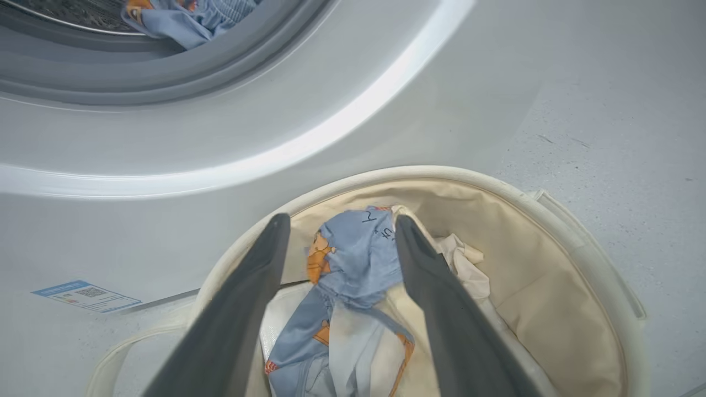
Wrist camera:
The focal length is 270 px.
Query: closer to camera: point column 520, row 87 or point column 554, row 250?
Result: point column 554, row 250
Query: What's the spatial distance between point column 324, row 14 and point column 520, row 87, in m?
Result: 0.187 meters
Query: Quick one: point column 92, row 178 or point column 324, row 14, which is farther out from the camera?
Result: point column 92, row 178
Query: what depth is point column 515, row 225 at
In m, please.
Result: 0.238 meters
